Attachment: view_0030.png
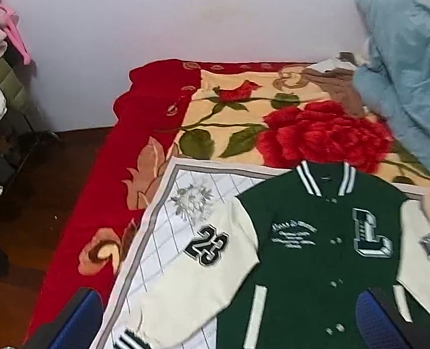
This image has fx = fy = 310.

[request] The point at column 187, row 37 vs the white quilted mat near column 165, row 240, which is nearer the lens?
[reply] That's the white quilted mat near column 165, row 240.
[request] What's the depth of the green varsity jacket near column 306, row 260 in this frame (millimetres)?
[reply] 709 mm.
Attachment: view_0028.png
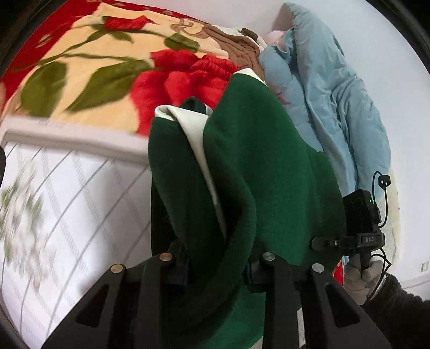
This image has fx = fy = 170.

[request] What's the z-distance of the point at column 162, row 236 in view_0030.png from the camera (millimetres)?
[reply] I'd estimate 809 mm.
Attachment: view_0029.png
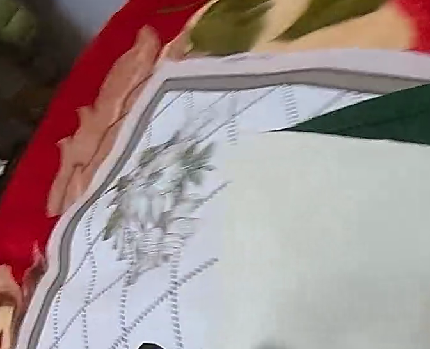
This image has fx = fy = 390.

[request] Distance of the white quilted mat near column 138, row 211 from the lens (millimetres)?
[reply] It's 355 mm away.
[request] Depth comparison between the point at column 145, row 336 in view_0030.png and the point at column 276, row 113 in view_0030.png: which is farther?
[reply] Farther: the point at column 276, row 113 in view_0030.png
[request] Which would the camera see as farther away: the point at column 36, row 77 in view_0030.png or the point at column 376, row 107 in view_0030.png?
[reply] The point at column 36, row 77 in view_0030.png is further away.
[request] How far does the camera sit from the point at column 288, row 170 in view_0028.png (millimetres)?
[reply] The camera is 120 mm from the point at column 288, row 170 in view_0028.png.
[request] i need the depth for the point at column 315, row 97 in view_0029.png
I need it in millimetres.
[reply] 313 mm, roughly.
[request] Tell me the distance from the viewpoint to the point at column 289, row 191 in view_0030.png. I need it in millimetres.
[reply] The point at column 289, row 191 in view_0030.png sits about 846 mm away.
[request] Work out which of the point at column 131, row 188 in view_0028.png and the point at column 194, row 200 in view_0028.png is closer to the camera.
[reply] That would be the point at column 194, row 200 in view_0028.png.
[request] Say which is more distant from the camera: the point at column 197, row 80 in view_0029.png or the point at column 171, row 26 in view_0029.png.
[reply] The point at column 171, row 26 in view_0029.png is further.
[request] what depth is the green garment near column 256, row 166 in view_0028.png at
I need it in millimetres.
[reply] The green garment near column 256, row 166 in view_0028.png sits about 111 mm away.
